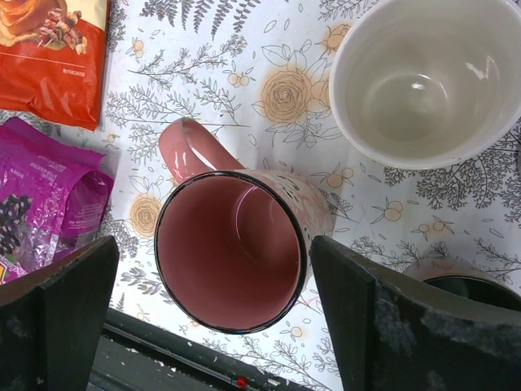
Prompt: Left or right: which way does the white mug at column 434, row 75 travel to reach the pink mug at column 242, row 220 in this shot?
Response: left

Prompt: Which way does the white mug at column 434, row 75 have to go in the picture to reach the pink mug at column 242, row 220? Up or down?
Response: down

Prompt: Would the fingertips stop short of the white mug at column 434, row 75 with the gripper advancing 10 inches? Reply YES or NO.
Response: NO

